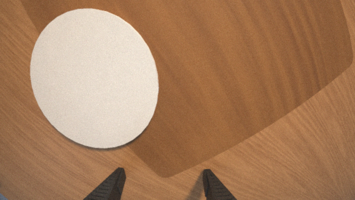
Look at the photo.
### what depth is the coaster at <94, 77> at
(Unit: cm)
10.1 centimetres

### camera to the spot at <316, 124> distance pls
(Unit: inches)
4.8 inches

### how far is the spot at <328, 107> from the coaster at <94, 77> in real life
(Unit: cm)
18.5 centimetres

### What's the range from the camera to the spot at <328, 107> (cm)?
11.6 centimetres

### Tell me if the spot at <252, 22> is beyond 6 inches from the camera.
no

